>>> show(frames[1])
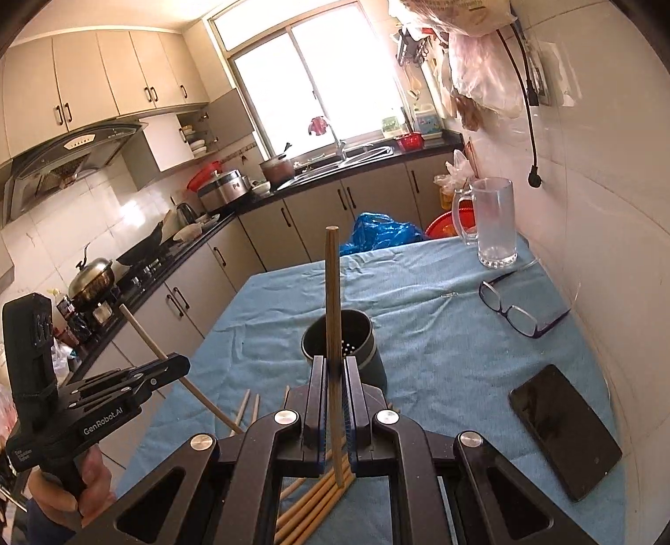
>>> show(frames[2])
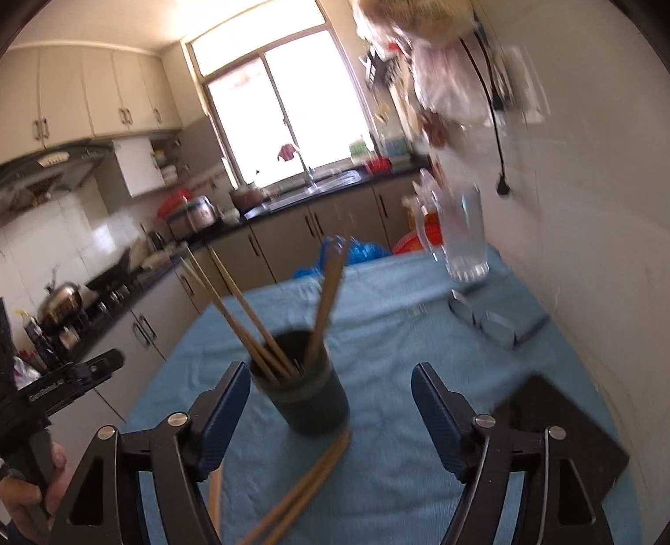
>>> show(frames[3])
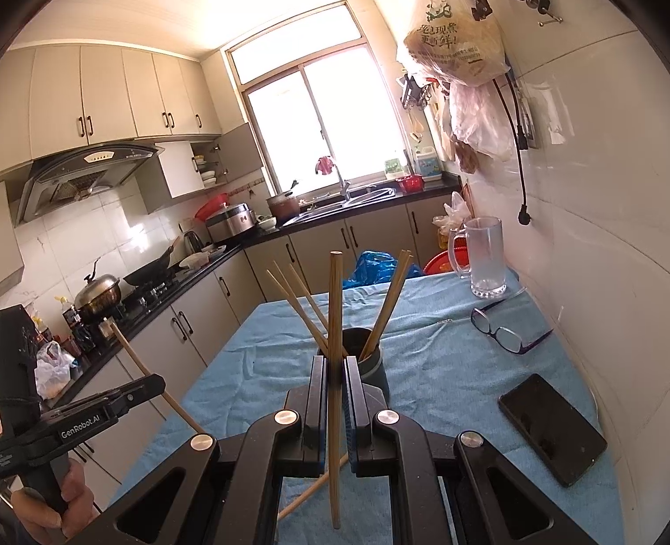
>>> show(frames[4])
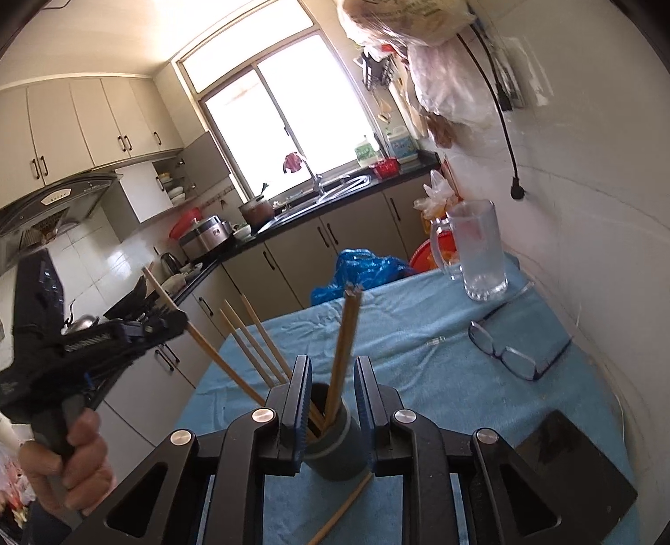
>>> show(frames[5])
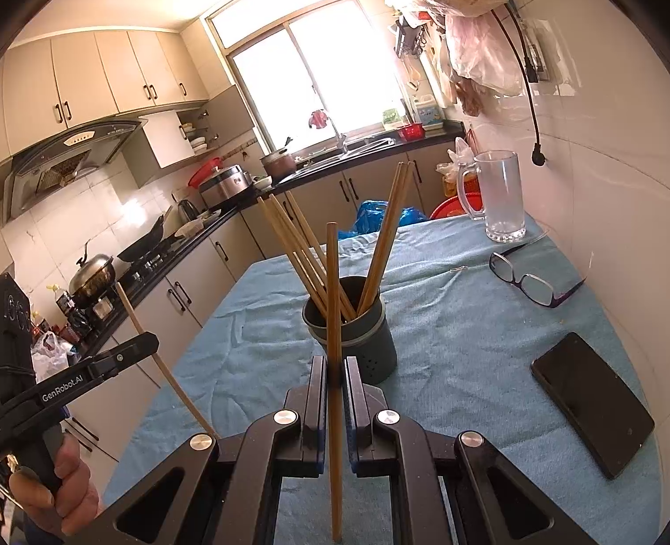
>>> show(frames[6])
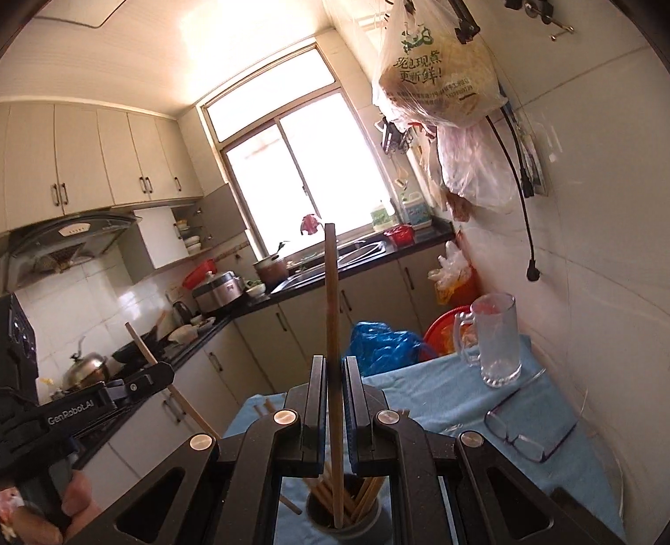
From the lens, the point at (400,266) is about 1.40 metres away.
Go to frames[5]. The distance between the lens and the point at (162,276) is 1.04 metres.
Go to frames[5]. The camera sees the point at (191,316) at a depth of 1.15 metres.
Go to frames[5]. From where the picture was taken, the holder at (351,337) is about 0.24 metres away.
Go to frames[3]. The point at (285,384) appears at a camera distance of 0.44 metres.
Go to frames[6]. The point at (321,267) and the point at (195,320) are 0.94 metres apart.
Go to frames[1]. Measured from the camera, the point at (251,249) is 1.77 metres away.
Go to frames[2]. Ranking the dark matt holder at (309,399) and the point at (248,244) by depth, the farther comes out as the point at (248,244).
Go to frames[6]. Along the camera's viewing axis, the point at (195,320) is 1.63 metres out.
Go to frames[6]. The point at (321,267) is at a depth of 1.82 metres.
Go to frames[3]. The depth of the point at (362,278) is 1.10 metres.
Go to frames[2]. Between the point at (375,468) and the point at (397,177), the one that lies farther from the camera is the point at (397,177).
